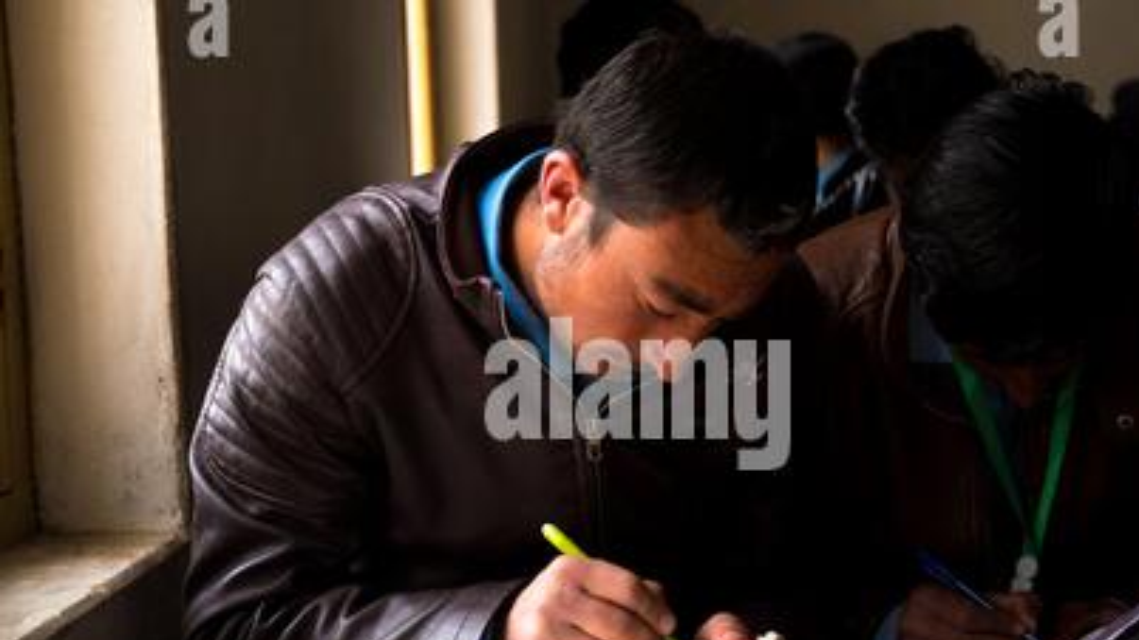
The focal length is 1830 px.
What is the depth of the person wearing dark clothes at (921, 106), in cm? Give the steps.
Endpoints: (969, 31), (863, 150)
Real size ≈ 26.1 cm
Size in pixels = √((969 - 863)² + (150 - 31)²) = 159 px
Distance = focal length · real size / size in pixels = 1830 · 26.1 / 159 = 300.4 cm
